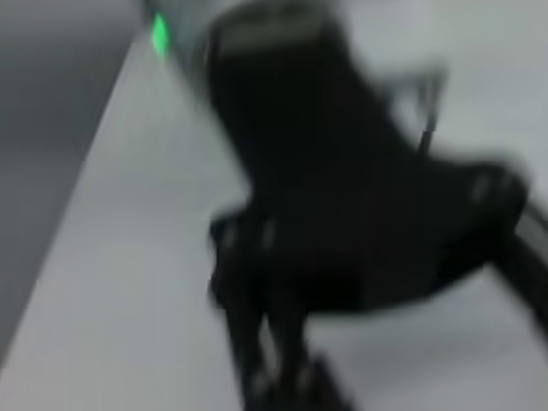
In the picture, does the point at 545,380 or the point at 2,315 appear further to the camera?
the point at 2,315

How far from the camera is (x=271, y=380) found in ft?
0.901

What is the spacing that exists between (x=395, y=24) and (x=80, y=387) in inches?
12.64

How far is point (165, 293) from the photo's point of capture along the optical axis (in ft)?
1.508

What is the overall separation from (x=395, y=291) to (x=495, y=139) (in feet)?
0.828

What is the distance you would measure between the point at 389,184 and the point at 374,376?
123 millimetres

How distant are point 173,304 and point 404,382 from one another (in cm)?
10.8

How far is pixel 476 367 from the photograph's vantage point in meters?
0.389

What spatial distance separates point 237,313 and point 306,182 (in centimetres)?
3.9

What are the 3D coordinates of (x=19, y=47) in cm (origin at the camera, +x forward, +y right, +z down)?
(78.9, -17.8, -11.1)

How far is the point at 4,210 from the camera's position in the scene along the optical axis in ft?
2.866

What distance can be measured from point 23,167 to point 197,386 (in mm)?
479

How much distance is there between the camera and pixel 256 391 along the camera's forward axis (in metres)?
0.275

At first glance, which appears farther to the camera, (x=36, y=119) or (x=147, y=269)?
(x=36, y=119)

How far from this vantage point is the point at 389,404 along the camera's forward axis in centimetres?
38.2

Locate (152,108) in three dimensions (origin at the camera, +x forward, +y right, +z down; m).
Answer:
(0.611, -0.066, -0.053)

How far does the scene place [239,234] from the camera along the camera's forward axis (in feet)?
0.931

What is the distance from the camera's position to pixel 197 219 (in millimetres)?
503

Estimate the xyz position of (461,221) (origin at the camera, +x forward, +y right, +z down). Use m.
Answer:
(0.283, 0.048, 0.004)

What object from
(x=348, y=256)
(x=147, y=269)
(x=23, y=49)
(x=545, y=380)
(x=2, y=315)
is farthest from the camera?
(x=2, y=315)

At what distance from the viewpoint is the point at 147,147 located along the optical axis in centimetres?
57.1

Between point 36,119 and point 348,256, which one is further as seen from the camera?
point 36,119

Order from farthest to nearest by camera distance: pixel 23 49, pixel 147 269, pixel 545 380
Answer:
pixel 23 49, pixel 147 269, pixel 545 380
